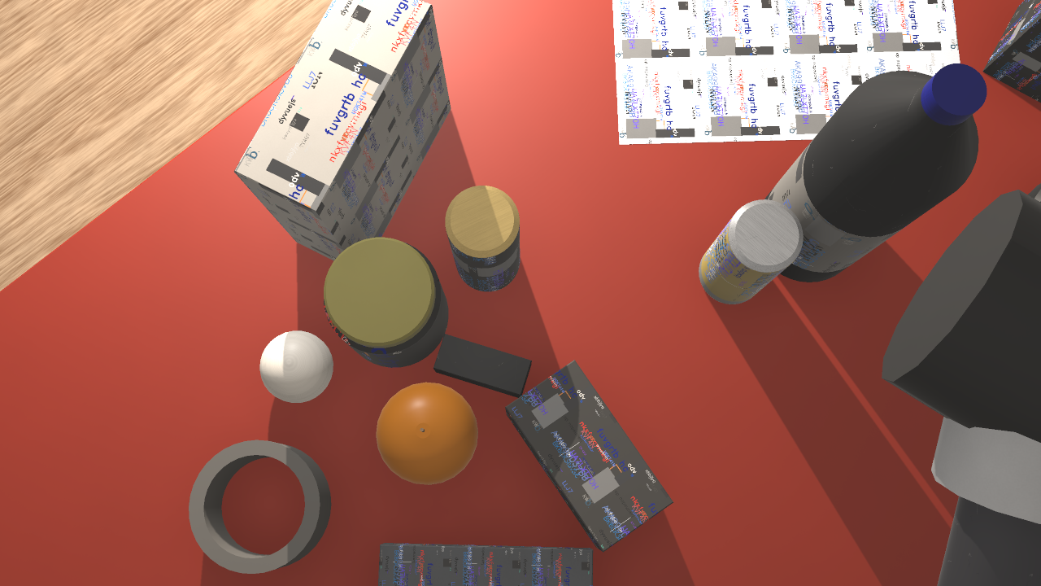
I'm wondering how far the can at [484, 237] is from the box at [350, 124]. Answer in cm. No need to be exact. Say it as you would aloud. Twelve centimetres.
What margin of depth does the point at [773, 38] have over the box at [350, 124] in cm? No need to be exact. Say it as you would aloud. Twenty-two centimetres.
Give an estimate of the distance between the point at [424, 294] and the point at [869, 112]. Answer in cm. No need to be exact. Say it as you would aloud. Thirty-three centimetres.
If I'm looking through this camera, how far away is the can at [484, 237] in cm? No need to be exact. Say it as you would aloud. Seventy-four centimetres.
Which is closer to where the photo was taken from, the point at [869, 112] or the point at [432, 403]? The point at [869, 112].
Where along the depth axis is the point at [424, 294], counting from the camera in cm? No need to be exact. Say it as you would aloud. Seventy-six centimetres.
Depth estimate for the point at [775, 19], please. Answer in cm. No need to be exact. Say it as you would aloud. Ninety-one centimetres.
